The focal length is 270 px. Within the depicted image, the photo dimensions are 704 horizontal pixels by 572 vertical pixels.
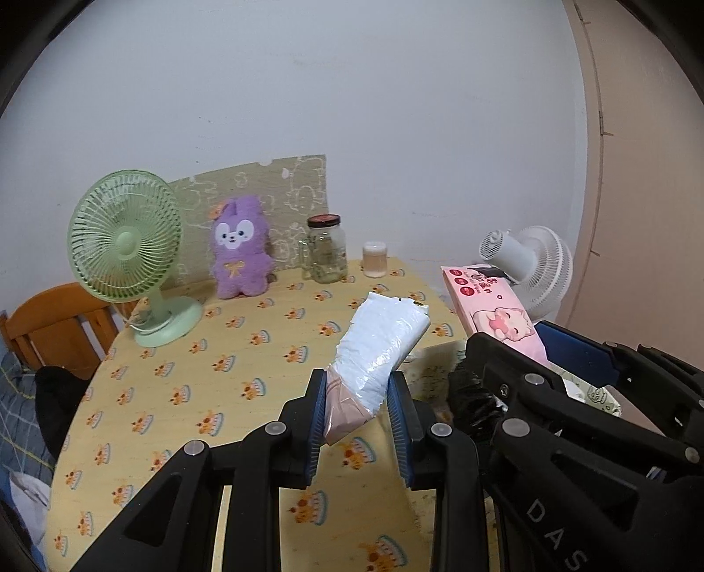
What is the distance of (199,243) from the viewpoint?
0.57 meters

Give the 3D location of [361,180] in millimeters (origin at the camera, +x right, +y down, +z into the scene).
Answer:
(16, -309, 609)

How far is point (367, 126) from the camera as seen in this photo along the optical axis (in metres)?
0.54

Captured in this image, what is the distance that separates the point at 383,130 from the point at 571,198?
0.86 metres

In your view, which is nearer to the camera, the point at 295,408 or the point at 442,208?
the point at 295,408

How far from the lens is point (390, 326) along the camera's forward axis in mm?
124

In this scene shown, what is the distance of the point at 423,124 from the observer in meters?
0.56

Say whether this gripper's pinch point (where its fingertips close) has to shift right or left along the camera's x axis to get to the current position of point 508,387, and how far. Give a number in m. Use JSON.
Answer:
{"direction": "right", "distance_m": 0.054}

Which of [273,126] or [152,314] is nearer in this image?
[152,314]

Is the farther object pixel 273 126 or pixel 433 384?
pixel 273 126

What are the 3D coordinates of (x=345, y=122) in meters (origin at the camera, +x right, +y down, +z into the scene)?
(-0.021, -0.432, 0.527)

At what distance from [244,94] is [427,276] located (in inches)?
27.58

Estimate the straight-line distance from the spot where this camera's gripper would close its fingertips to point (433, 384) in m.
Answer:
0.14

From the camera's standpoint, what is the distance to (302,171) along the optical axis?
56.4 centimetres

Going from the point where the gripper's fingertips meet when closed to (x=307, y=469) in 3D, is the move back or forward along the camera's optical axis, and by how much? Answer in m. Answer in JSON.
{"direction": "back", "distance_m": 0.063}

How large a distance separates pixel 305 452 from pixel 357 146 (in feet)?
2.13

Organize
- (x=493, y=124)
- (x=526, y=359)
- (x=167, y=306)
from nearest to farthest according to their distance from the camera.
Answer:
(x=526, y=359), (x=167, y=306), (x=493, y=124)

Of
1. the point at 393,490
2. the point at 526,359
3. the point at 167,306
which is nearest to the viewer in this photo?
the point at 526,359

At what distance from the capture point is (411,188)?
648 millimetres

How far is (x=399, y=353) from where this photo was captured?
0.389 feet

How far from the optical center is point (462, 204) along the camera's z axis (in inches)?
27.67

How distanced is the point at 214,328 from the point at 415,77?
0.75 metres

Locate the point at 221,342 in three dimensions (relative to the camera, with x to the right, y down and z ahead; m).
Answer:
(-0.229, 0.060, 0.422)

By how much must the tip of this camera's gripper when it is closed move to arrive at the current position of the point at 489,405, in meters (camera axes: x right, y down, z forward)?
(0.112, 0.047, 0.065)

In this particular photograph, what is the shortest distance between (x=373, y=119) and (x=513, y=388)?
662mm

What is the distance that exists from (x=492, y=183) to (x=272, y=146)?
0.63 metres

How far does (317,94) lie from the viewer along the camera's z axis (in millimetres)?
474
